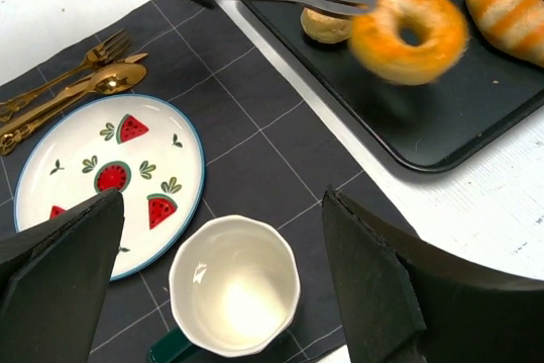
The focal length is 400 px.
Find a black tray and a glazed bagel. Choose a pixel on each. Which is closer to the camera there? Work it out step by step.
Black tray: at (433, 125), depth ~ 38.0 cm
Glazed bagel: at (415, 7), depth ~ 32.3 cm
Compare the depths: 32.3 < 38.0
Closer to the camera: glazed bagel
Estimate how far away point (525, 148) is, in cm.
35.6
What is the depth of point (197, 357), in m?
0.326
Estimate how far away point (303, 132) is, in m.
0.403
